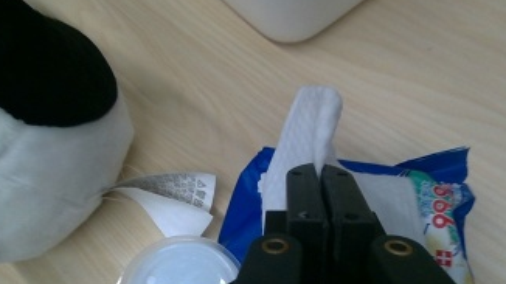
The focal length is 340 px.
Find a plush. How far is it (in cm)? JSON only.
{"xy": [24, 135], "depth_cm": 15.7}
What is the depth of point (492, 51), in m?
0.234
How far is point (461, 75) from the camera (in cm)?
23.0
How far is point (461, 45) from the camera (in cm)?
23.9
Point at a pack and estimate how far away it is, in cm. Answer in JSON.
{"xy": [438, 190], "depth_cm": 13.4}
